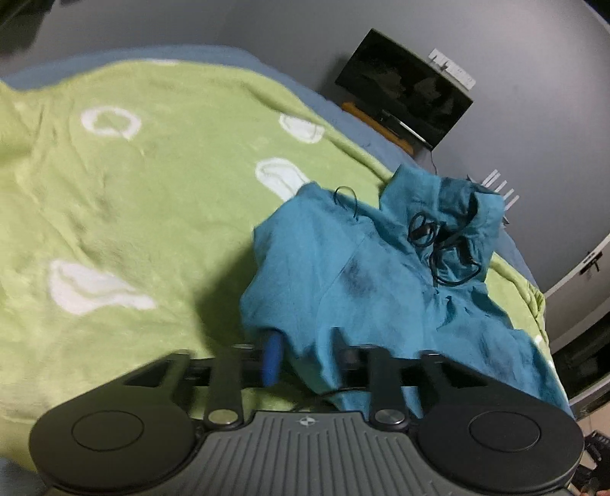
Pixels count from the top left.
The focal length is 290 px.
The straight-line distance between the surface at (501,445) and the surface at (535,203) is 7.1 feet.
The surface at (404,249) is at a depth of 1.6 feet.
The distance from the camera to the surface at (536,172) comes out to 4.5 feet.
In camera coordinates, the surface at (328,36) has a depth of 4.6 feet.
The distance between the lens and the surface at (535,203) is 4.8 feet.
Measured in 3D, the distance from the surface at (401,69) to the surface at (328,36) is 1.7 feet.
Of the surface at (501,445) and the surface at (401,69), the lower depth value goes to the surface at (501,445).
